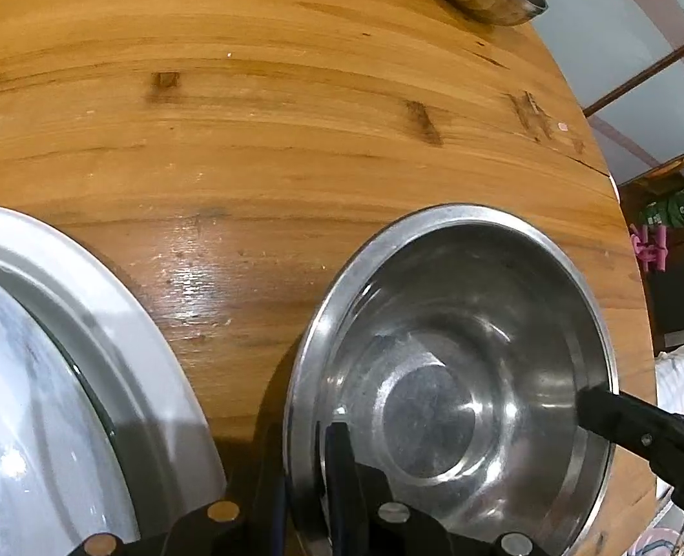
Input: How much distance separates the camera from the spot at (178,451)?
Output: 10.4 centimetres
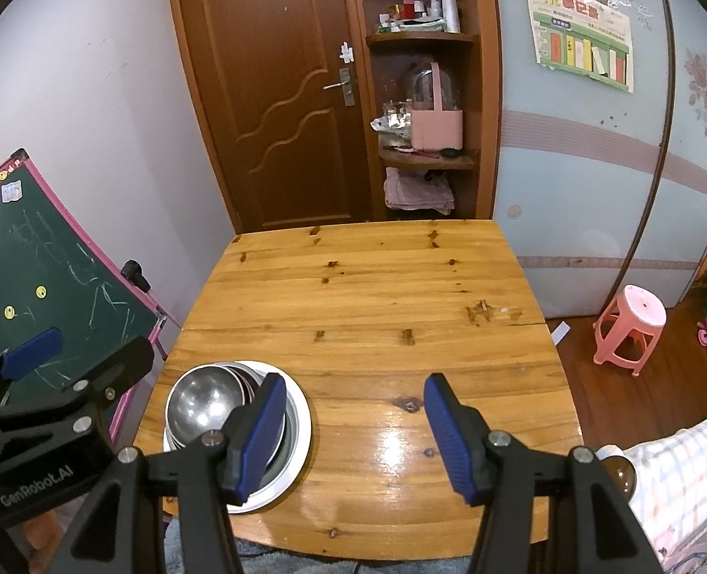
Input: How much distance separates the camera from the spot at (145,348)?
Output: 11.4 centimetres
